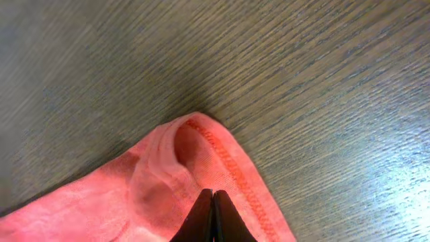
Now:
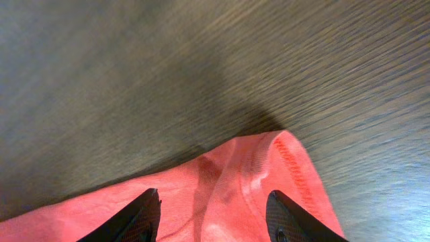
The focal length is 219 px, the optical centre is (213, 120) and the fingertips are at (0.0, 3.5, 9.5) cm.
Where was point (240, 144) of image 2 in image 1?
[154, 136]
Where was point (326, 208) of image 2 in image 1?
[263, 192]
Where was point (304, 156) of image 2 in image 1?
[230, 138]
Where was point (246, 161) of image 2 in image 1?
[153, 155]
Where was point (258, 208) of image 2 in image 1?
[191, 200]
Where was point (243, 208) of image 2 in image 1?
[172, 203]
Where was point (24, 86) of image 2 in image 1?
out of view
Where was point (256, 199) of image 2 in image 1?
[187, 191]
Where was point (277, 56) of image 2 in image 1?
[188, 28]
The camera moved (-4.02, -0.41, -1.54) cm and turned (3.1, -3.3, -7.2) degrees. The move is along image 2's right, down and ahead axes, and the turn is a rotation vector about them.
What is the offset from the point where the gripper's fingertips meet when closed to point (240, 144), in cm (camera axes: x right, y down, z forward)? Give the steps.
Same point in image 1: (154, 136)
Lens distortion: small
Without the rotation = (154, 136) rotated by (-3.1, 3.3, 7.2) degrees = (165, 141)
Shift in x = 165 - 240 = -75 px
Pixels from centre = 165 - 213 = -48 px
Depth = (focal length * move right - pixels from centre * move ahead) / shift = (219 * (-4.02) - (-48) * (-1.54)) / (-75) = (-880.38 - 73.92) / (-75) = -954.3 / (-75) = 12.7 cm
Right of the camera = (x - centre x) * depth / focal length = (240 - 213) * 12.7 / 219 = 1.6 cm
Down from the camera = (y - centre y) * depth / focal length = (144 - 120) * 12.7 / 219 = 1.4 cm
Offset = (right, down, depth) - fingertips = (1.6, 1.4, 12.7) - (0.0, 3.5, 9.5) = (1.6, -2.1, 3.2) cm
Between the fingers? no
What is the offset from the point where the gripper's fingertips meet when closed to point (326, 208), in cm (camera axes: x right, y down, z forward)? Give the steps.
Same point in image 1: (263, 192)
Lens distortion: small
Without the rotation = (263, 192) rotated by (-3.1, 3.3, 7.2) degrees = (267, 213)
Shift in x = 267 - 326 = -59 px
Pixels from centre = 267 - 213 = 54 px
Depth = (focal length * move right - pixels from centre * move ahead) / shift = (219 * (-4.02) - 54 * (-1.54)) / (-59) = (-880.38 - (-83.16)) / (-59) = -797.22 / (-59) = 13.5 cm
Right of the camera ≈ 7.1 cm
Down from the camera ≈ 5.5 cm
Offset = (right, down, depth) - fingertips = (7.1, 5.5, 13.5) - (0.0, 3.5, 9.5) = (7.1, 2.0, 4.0) cm
Between the fingers? no
